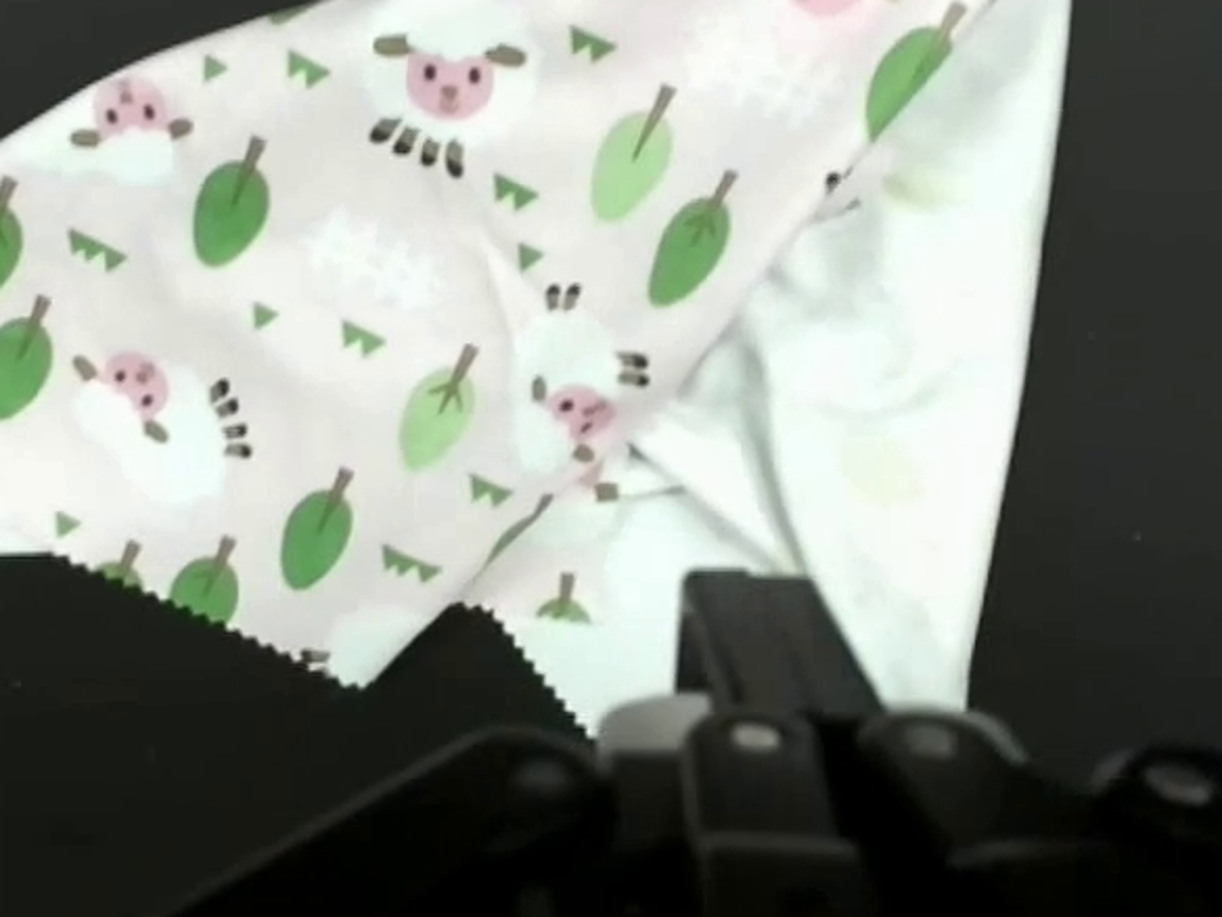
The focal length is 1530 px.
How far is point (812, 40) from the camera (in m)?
0.252
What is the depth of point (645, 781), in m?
0.129
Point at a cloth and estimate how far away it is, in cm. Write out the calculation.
Location: (254, 350)
Opposite edges: (303, 9), (612, 568)
Apparent span = √((612 − 303)² + (568 − 9)²) = 639 px
Real span ≈ 11.4 cm
Depth = focal length × real span / apparent span = 1530 × 11.4 / 639 = 27.3 cm
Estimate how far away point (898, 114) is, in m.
0.262
